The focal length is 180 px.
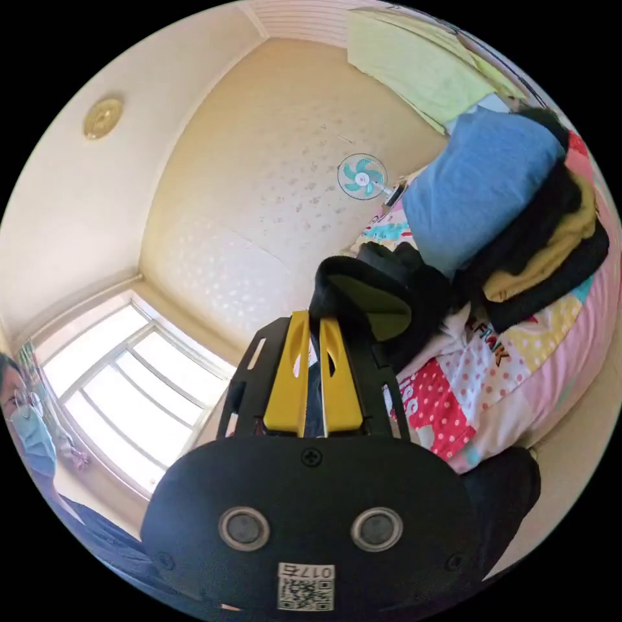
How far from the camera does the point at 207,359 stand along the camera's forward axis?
2.40 metres
